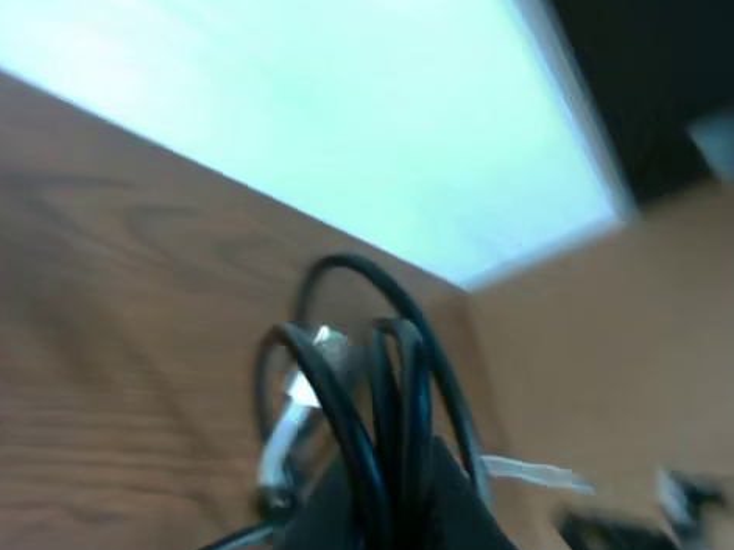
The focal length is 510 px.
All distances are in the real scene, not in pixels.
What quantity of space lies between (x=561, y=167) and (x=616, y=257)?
1.098 feet

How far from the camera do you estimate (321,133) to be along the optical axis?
56.5cm

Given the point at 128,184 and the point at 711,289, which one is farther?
the point at 711,289

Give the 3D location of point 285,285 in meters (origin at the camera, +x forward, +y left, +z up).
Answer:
(0.606, 0.096, -0.013)

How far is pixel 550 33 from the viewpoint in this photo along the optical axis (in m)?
0.505

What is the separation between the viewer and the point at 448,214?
0.784 m

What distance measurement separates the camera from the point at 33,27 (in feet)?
1.294

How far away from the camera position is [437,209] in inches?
30.03

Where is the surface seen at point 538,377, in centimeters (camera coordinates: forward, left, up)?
(101.3, -34.7, -20.8)

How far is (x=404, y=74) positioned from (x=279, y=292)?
10.86 inches

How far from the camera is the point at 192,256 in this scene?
19.73 inches

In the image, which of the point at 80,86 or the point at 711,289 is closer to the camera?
the point at 80,86

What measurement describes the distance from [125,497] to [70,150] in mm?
286

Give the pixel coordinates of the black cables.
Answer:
(404, 379)

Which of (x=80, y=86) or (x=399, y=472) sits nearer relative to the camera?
(x=399, y=472)

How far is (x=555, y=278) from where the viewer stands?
1.037 meters

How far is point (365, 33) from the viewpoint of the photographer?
0.459 m

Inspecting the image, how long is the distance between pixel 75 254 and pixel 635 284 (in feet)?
3.012
